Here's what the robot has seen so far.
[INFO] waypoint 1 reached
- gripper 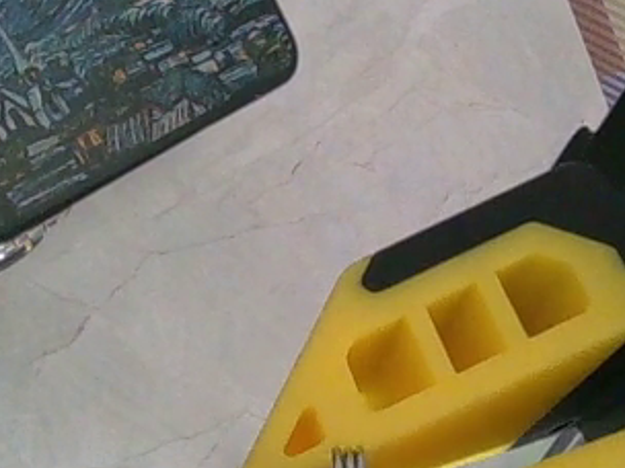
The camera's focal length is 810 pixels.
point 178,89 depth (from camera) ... 27.6 cm
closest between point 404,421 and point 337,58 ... point 404,421
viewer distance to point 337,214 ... 43.0 cm
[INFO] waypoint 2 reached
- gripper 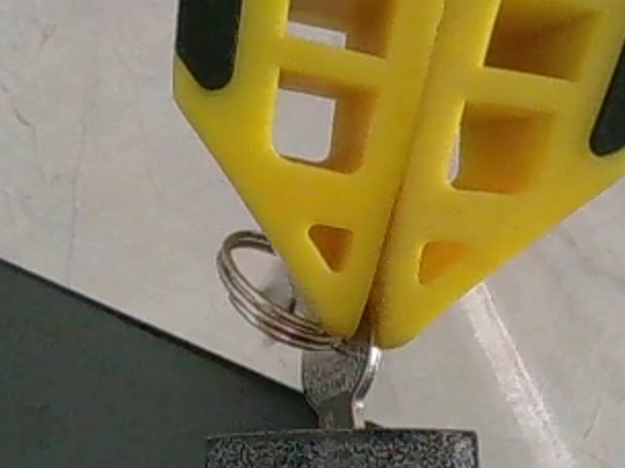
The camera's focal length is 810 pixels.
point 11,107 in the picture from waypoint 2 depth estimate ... 35.5 cm
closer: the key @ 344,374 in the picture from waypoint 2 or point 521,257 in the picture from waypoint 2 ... the key @ 344,374 in the picture from waypoint 2
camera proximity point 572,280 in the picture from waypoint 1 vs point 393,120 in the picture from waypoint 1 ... point 572,280 in the picture from waypoint 1
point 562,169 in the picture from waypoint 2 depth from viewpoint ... 9.0 cm
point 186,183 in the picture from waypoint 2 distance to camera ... 33.9 cm
